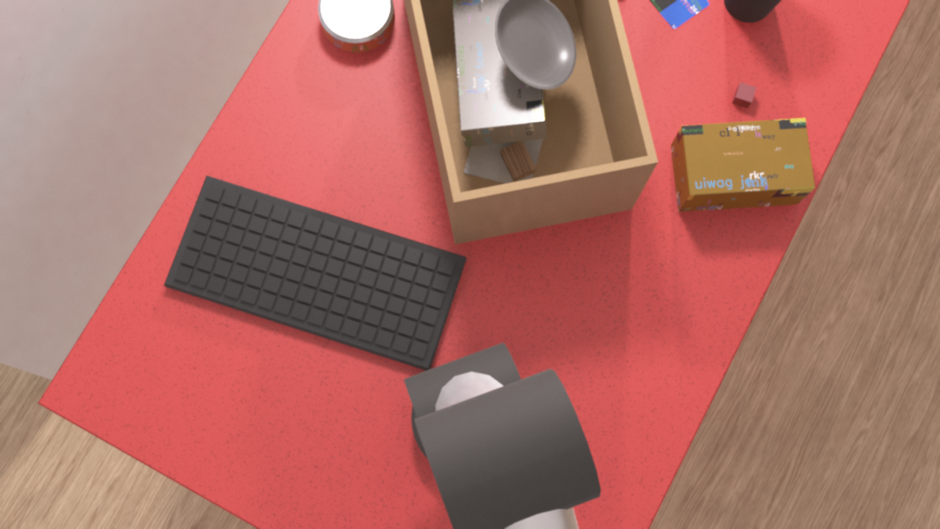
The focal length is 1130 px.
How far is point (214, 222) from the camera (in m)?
1.221
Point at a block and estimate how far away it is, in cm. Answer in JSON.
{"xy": [518, 161], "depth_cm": 123.2}
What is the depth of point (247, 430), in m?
1.189
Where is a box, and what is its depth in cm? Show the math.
Location: (742, 164)
Endpoints: (673, 169), (810, 160)
Apparent span = sqrt((810 - 673)^2 + (169 - 160)^2) = 137 px
True span: about 14.3 cm
Depth = focal length * true span / apparent span = 1130 * 14.3 / 137 = 117.9 cm
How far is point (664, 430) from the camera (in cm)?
119.2
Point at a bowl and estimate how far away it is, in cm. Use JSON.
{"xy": [535, 42], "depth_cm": 118.4}
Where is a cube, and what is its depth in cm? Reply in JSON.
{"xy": [744, 95], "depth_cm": 125.5}
